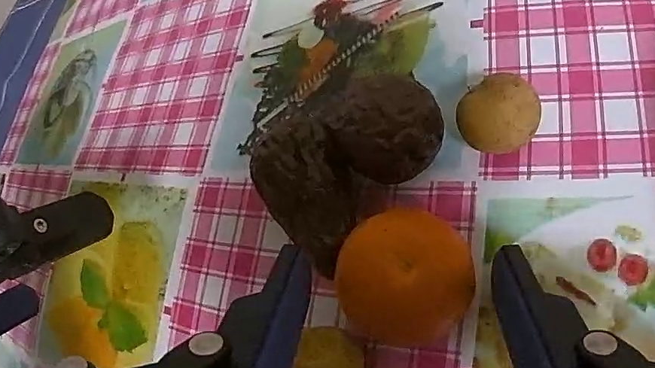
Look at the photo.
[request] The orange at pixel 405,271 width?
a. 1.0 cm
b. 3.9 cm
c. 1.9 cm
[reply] b
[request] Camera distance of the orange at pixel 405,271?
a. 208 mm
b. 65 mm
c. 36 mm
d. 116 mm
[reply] d
